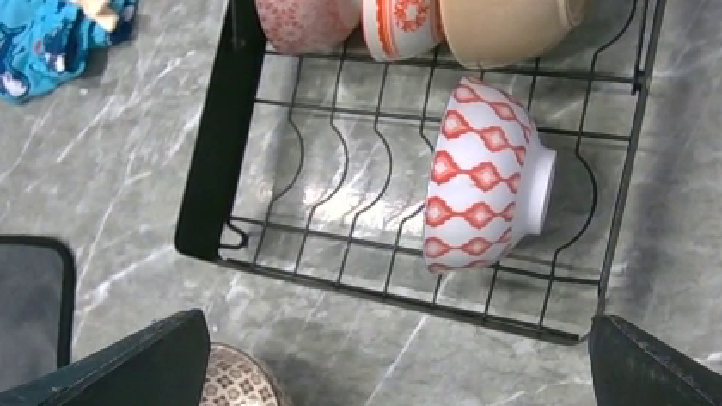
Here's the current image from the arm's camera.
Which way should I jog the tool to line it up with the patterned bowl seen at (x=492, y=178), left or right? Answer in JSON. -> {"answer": "right"}
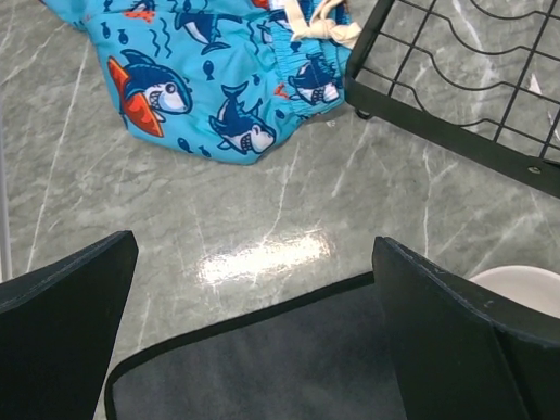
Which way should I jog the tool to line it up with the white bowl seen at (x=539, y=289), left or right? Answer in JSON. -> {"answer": "right"}
